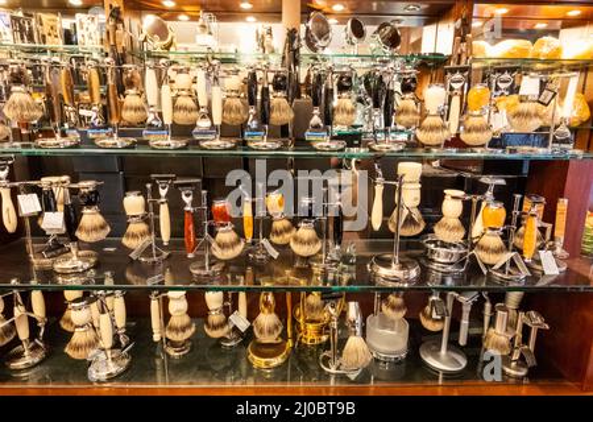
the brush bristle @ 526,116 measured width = 6.0 cm
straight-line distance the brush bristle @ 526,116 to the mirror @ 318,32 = 41.7 cm
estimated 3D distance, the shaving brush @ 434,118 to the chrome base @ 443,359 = 46.2 cm
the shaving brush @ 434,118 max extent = 10.7 cm
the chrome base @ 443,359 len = 9.4 cm
